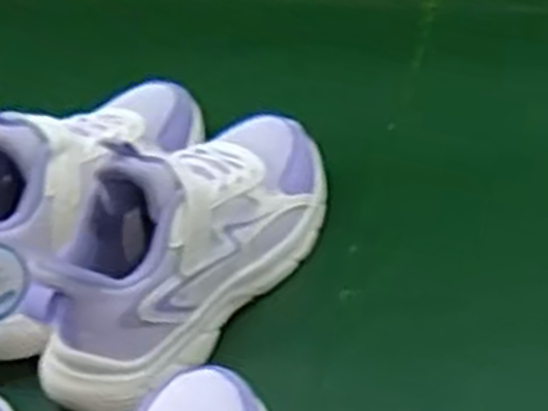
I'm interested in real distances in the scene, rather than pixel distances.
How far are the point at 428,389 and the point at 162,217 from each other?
0.606ft

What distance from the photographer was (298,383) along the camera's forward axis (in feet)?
1.928

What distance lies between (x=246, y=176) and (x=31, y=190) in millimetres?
127

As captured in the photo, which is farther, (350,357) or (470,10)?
(470,10)

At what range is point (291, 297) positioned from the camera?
2.103 feet

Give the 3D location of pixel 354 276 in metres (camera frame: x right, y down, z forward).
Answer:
(0.052, 0.046, 0.651)

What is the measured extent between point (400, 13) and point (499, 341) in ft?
1.196

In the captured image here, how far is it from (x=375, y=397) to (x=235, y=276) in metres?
0.112

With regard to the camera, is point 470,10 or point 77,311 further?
point 470,10

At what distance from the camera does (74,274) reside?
54.7 centimetres

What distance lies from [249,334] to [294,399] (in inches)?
2.24

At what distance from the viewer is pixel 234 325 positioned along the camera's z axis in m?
0.630

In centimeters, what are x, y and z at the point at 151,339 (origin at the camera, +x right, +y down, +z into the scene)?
(-6.7, 7.4, 57.3)

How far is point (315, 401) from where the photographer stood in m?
0.581

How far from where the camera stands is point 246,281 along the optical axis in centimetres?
62.8

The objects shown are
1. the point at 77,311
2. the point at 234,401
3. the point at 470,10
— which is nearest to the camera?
the point at 234,401

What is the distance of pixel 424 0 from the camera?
870mm

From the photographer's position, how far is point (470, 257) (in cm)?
66.9

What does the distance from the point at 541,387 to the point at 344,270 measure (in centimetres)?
14.9

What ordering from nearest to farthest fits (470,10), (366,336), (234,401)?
(234,401) < (366,336) < (470,10)

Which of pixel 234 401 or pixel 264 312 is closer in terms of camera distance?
pixel 234 401

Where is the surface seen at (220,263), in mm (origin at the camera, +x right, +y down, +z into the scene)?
(-31, 34, 603)

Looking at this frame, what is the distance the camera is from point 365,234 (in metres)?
0.684
